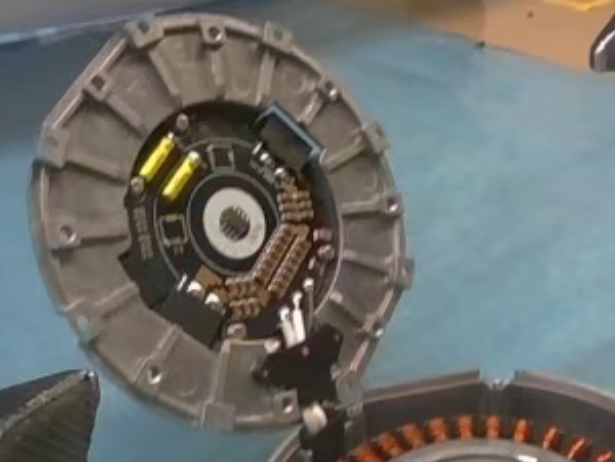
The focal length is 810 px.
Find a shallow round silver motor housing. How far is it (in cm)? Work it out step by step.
Position in the image: (214, 196)
Edge pixels: (78, 82), (363, 368)
Span in pixels = √((363 - 78)² + (368 - 82)²) = 404 px
Actual span ≈ 8.1 cm
Depth = focal length · actual span / span in pixels = 810 · 8.1 / 404 = 16.2 cm
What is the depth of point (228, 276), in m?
0.161
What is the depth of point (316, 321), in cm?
17.2
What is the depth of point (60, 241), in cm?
13.2
